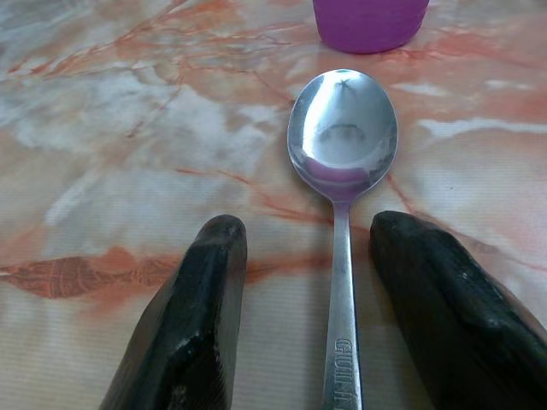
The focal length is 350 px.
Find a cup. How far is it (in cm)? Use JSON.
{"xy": [370, 20], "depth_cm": 15.2}
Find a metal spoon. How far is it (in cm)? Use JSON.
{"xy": [343, 129], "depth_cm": 13.1}
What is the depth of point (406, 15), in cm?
14.9
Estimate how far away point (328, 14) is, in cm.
16.3
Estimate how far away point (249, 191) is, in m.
0.122
